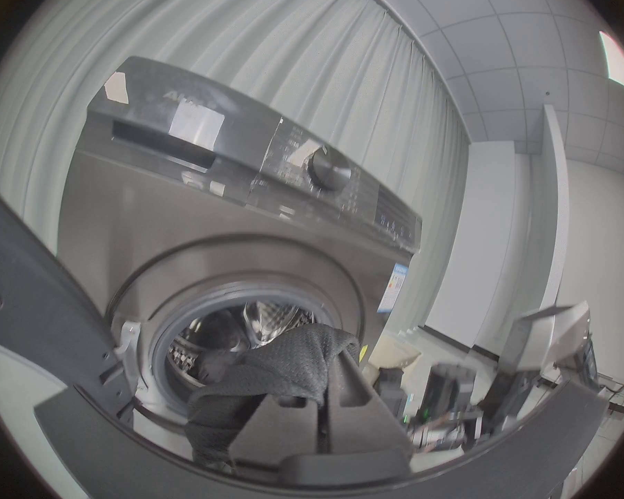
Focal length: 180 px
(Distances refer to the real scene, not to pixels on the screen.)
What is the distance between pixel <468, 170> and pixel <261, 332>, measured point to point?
Looks like 315.5 cm.
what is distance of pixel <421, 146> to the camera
Roughly 121.9 cm.
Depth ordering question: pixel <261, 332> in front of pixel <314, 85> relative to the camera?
yes
